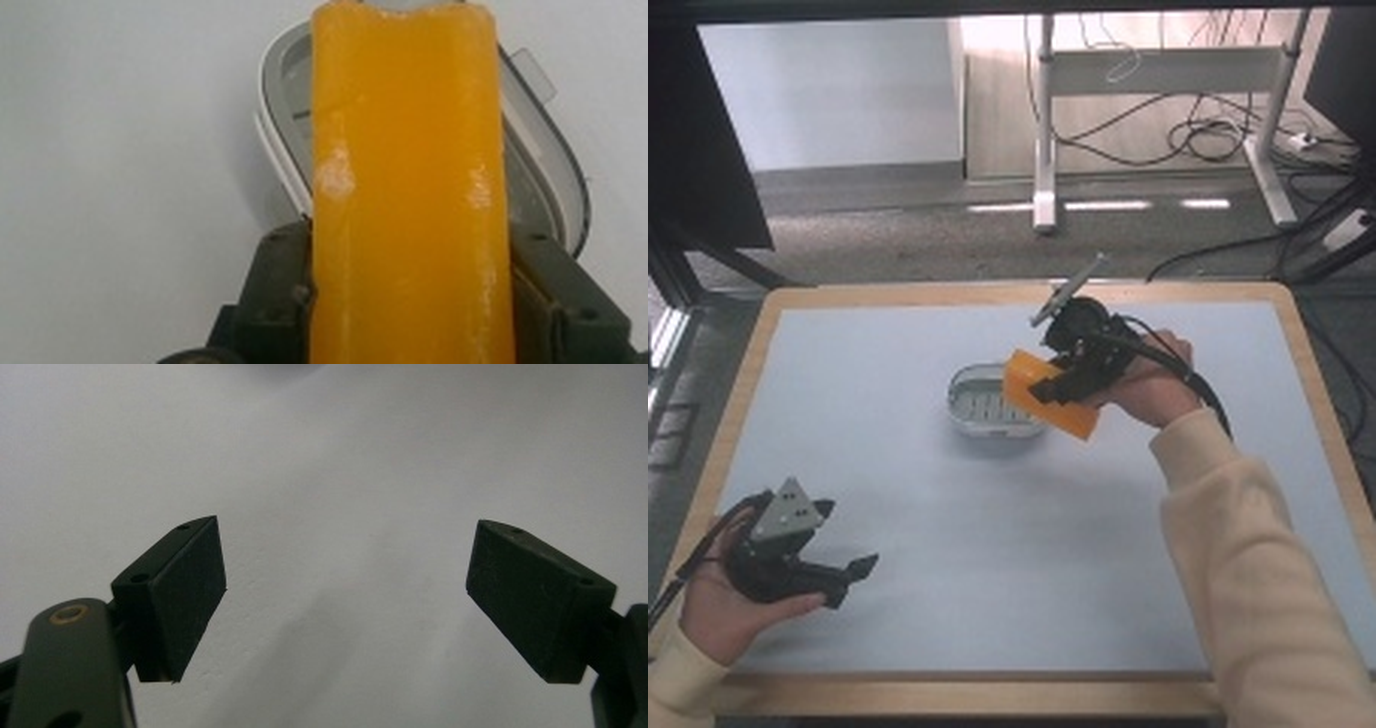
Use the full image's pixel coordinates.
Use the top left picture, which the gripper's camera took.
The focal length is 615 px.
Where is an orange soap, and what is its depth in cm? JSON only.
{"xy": [412, 308], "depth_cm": 8.6}
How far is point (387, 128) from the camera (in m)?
0.091
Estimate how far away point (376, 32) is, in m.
0.094
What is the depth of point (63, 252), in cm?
24.0
